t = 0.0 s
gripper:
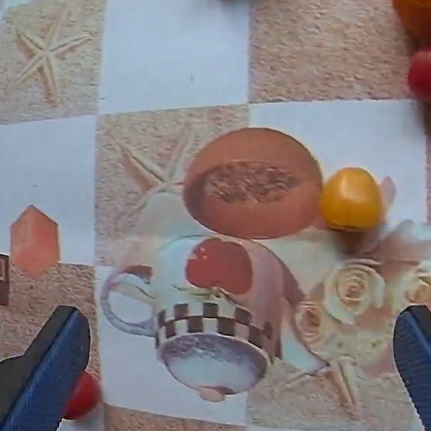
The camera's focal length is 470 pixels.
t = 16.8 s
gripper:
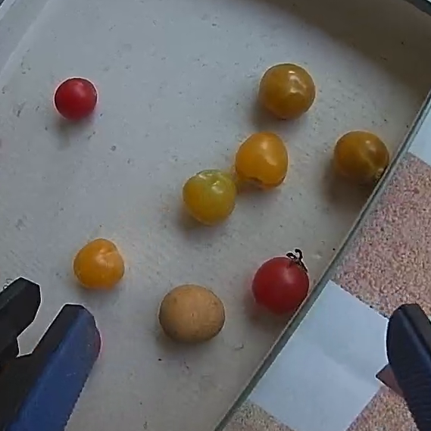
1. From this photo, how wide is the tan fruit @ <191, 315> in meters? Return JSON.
{"value_m": 0.026}
